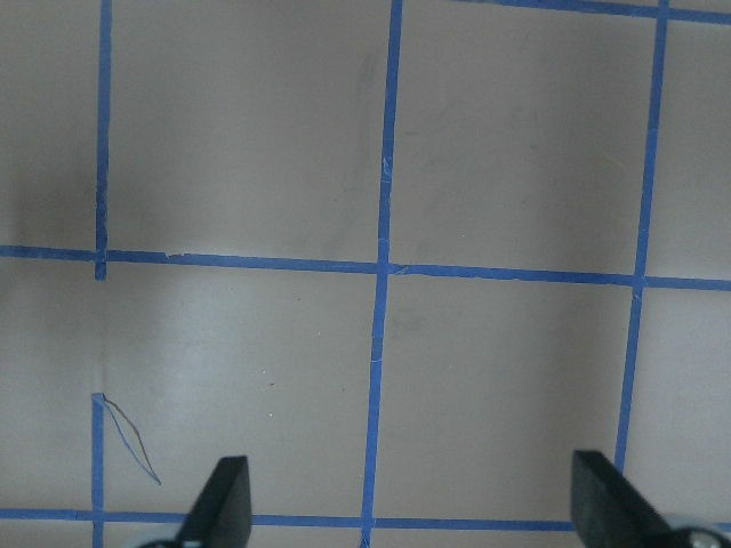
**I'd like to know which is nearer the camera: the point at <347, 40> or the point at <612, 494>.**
the point at <612, 494>

